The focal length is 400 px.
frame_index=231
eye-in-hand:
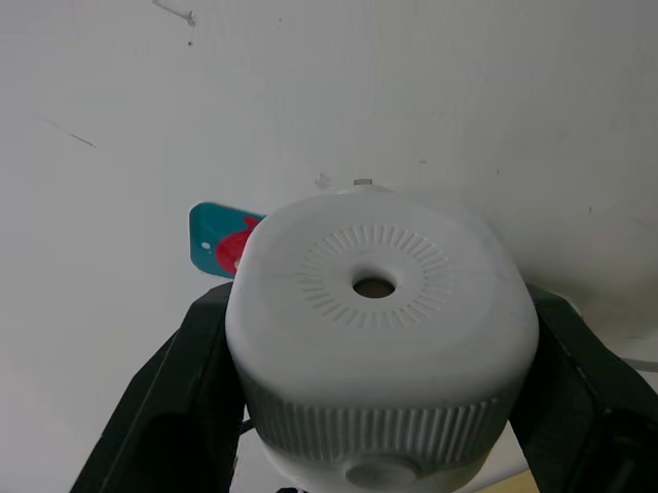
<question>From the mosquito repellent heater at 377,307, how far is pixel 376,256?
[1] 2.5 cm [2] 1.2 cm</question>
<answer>[2] 1.2 cm</answer>
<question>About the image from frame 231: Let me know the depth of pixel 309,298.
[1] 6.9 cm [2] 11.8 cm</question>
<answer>[1] 6.9 cm</answer>
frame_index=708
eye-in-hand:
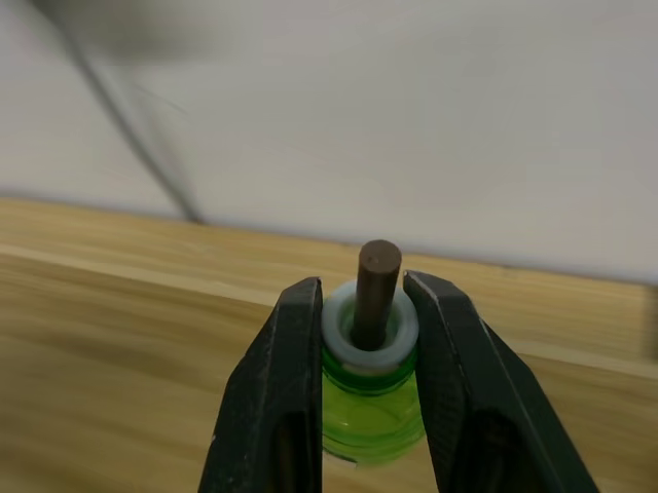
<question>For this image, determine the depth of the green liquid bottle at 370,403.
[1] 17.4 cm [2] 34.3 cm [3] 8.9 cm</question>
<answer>[3] 8.9 cm</answer>
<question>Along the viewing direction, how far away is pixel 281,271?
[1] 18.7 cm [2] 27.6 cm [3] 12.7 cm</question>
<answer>[2] 27.6 cm</answer>
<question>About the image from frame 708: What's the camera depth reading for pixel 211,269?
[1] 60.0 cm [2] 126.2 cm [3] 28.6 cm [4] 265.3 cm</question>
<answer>[3] 28.6 cm</answer>
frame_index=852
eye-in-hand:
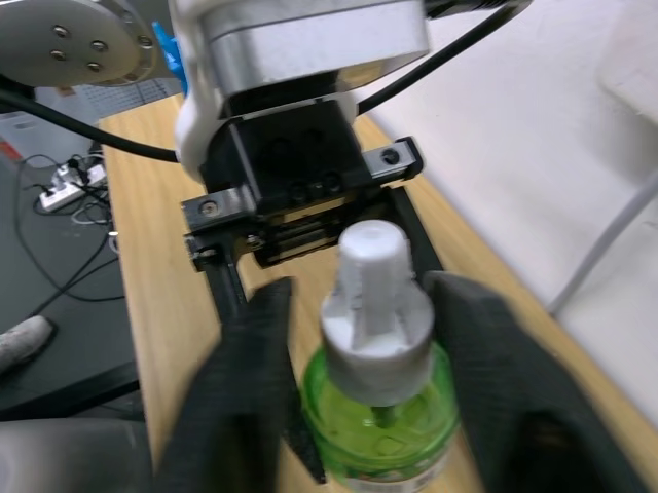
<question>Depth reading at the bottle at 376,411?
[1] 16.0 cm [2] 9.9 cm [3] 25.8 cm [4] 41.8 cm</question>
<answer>[2] 9.9 cm</answer>
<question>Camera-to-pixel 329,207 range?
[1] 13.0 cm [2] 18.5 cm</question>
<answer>[1] 13.0 cm</answer>
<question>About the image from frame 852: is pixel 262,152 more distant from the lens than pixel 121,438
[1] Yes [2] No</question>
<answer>[2] No</answer>
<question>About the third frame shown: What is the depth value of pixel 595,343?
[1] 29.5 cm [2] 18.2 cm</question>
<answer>[1] 29.5 cm</answer>
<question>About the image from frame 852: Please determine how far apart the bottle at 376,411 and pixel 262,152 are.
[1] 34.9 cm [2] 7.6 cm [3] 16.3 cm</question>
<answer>[2] 7.6 cm</answer>
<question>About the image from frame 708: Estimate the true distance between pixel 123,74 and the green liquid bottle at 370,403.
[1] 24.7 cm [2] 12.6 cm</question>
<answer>[1] 24.7 cm</answer>
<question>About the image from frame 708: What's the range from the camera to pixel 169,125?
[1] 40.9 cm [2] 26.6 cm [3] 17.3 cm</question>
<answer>[2] 26.6 cm</answer>
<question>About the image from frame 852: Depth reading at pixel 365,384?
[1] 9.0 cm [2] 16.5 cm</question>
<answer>[1] 9.0 cm</answer>
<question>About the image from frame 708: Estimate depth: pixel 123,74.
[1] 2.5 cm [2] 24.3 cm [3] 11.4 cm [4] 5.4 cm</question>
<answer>[2] 24.3 cm</answer>
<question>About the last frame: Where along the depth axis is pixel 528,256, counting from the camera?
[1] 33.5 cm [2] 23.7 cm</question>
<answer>[1] 33.5 cm</answer>
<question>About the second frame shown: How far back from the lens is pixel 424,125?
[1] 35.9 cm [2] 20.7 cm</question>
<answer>[2] 20.7 cm</answer>
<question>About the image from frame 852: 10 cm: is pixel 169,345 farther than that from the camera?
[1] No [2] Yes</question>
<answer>[2] Yes</answer>
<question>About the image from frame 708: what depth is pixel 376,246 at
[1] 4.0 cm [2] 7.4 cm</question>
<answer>[2] 7.4 cm</answer>
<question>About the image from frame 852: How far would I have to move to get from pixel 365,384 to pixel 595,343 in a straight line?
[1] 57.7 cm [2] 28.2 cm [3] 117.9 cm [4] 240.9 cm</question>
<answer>[2] 28.2 cm</answer>
